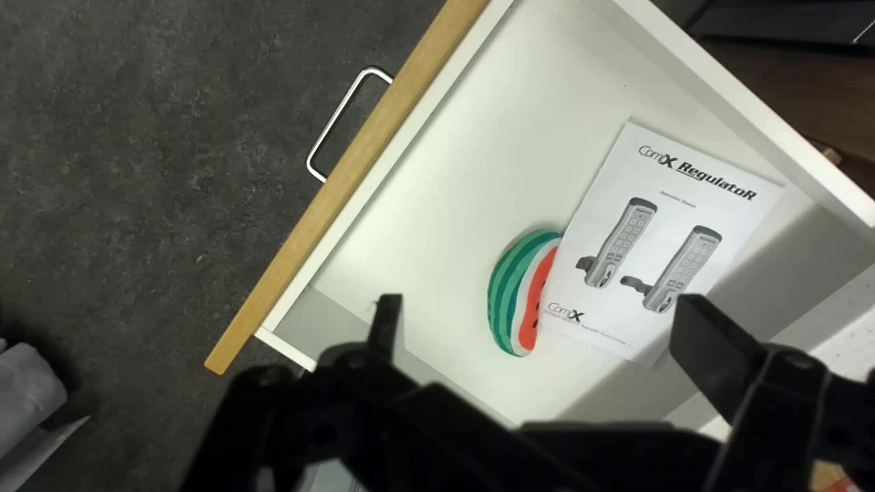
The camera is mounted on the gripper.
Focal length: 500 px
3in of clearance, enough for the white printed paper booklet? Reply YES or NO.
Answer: NO
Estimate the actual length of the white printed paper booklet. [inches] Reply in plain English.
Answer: About 8.4in.
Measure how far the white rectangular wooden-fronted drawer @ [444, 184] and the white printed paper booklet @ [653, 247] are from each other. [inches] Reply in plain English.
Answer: That's roughly 7.9in.
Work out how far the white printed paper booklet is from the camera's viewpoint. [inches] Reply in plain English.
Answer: Its depth is about 18.2in.
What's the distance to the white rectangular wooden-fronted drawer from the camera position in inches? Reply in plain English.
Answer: The camera is 18.3in from the white rectangular wooden-fronted drawer.
